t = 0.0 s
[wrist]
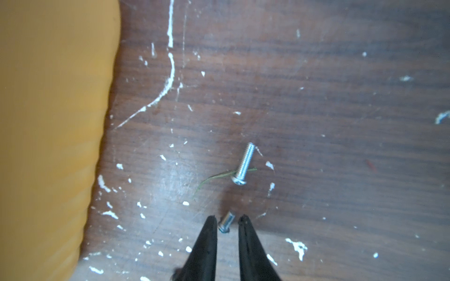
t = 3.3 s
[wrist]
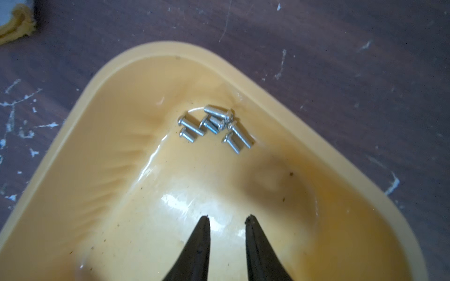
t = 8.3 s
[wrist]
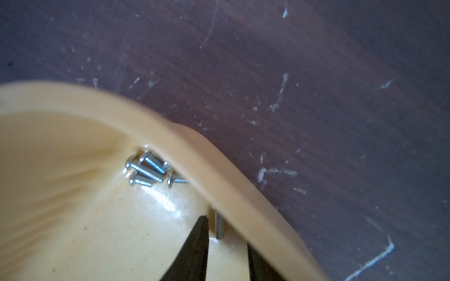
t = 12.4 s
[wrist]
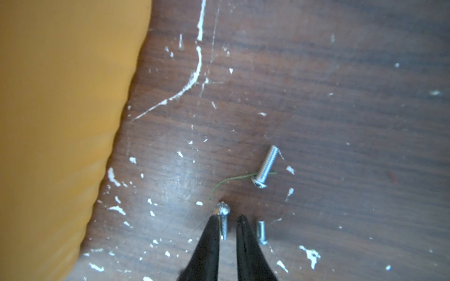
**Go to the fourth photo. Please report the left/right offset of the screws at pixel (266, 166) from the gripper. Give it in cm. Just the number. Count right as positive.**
2.3

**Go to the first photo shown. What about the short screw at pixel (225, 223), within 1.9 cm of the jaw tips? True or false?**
true

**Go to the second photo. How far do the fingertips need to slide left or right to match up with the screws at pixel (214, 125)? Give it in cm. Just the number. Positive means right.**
-0.9

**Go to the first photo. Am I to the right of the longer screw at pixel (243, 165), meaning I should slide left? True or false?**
false

